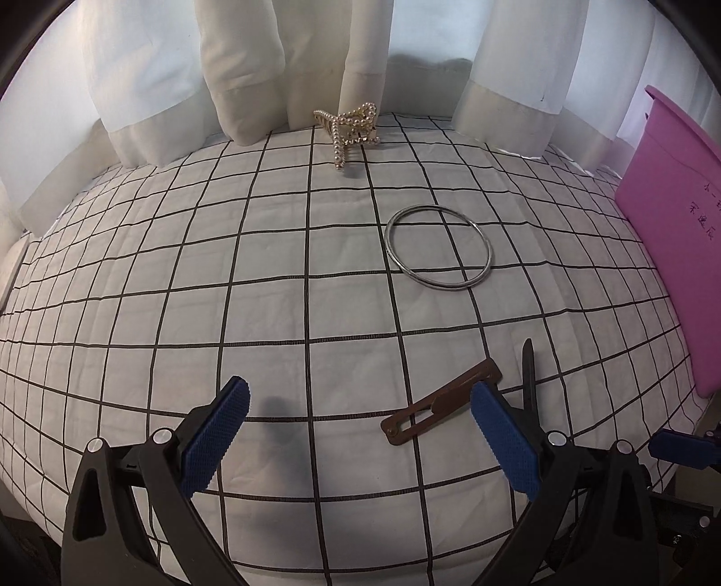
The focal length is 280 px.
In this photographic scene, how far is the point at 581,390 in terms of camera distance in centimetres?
12.0

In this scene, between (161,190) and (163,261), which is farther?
(161,190)

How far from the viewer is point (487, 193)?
0.653ft

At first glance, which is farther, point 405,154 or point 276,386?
point 405,154

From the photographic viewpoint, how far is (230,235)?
0.551 ft

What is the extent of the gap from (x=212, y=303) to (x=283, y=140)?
0.603 feet

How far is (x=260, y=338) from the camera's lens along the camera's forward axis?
134 mm

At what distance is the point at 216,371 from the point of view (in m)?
0.12

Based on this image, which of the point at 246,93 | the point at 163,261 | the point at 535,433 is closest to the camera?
the point at 535,433

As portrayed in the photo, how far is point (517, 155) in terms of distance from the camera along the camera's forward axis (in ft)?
0.80

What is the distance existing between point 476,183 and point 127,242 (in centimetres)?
29.9

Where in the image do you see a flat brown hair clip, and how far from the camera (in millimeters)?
(439, 403), 119 millimeters

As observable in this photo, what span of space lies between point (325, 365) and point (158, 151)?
11.26 inches

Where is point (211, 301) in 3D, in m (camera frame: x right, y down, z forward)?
(-0.086, 0.000, 0.143)

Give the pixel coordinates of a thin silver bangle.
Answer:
[438,245]

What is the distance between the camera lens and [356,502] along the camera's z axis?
97 millimetres

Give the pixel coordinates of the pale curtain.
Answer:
[243, 62]

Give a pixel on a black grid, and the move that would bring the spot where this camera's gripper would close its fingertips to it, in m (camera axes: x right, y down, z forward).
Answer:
(280,280), offset (-0.045, -0.047, 0.021)

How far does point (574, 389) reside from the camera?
0.12m

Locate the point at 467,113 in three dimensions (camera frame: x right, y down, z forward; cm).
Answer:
(11.3, -19.8, 22.5)

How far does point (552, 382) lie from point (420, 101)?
316mm
